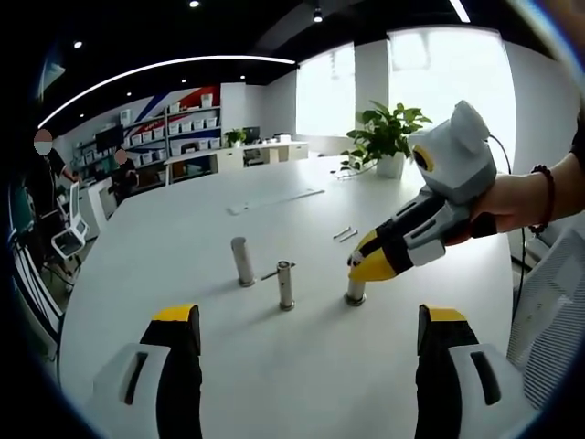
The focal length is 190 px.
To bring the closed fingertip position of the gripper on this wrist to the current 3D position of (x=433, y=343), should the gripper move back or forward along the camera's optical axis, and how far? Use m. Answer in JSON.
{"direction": "back", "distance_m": 0.057}

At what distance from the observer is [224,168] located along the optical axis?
8.590 feet

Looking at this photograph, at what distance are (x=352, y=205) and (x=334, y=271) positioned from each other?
27.0 centimetres

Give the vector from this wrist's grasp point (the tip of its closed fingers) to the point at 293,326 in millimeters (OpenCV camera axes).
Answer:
(-14, 53, 70)

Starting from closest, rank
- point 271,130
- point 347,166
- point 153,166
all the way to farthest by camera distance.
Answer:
1. point 347,166
2. point 153,166
3. point 271,130

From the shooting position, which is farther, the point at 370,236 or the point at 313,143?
the point at 313,143

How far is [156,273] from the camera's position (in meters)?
0.24

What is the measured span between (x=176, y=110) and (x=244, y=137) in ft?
8.19

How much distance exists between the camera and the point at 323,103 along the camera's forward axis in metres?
3.34

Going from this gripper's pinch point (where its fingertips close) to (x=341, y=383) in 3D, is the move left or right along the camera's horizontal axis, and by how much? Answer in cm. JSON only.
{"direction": "right", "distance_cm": 2.9}

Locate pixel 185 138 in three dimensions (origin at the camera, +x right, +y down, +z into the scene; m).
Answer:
(-2.945, -2.083, 3.818)

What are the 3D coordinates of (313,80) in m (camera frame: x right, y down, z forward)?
(0.211, -3.008, 3.319)

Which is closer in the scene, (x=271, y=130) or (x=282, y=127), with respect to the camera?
(x=282, y=127)

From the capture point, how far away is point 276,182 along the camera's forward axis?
27.76 inches

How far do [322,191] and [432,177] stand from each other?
0.47 meters

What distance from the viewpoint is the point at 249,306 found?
209 millimetres

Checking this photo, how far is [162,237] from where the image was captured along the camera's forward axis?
0.34 metres

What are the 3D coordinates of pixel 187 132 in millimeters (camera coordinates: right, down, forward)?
(-2868, -2234, 3783)

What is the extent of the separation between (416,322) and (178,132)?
5249mm

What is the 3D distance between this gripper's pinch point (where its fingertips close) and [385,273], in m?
0.09

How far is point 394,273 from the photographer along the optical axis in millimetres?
162

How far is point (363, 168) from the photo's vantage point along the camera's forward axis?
0.94 meters

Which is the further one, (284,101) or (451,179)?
(284,101)

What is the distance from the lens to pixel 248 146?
2.94 meters

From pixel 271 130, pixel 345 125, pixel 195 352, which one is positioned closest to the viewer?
pixel 195 352

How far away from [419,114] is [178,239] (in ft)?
3.11

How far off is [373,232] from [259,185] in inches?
21.59
